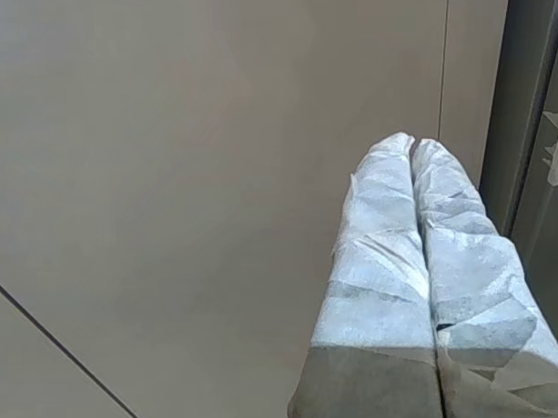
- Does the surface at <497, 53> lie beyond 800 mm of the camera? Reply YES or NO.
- NO
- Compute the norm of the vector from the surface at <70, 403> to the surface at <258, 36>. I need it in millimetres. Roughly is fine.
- 538 mm
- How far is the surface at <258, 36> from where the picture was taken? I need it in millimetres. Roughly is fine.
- 454 mm
